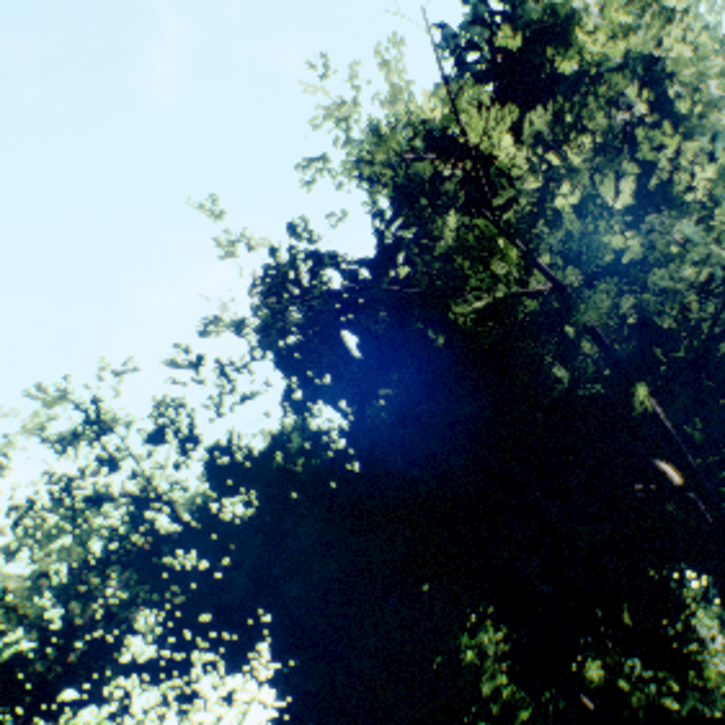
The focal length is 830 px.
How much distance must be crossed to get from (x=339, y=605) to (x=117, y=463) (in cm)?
785

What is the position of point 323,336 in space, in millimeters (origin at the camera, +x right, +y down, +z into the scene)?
(-792, -703, 20407)

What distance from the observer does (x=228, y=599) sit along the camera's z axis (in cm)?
2175

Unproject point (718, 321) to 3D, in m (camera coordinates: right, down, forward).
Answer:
(8.50, -0.99, 18.52)

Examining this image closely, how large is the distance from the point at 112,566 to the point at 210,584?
4.62 m

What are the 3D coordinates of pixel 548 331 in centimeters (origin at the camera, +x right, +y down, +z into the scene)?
(383, -66, 1636)

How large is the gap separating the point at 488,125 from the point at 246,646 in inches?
627

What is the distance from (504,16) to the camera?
29.1 m

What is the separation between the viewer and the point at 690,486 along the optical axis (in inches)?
673

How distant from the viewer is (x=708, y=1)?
22.3 m

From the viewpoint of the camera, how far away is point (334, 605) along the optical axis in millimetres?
25303

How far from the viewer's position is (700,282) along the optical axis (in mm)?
15711

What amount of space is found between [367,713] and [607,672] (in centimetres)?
4867

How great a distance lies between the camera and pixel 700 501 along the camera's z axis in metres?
18.1

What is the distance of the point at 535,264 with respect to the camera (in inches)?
611

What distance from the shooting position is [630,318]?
1903 centimetres
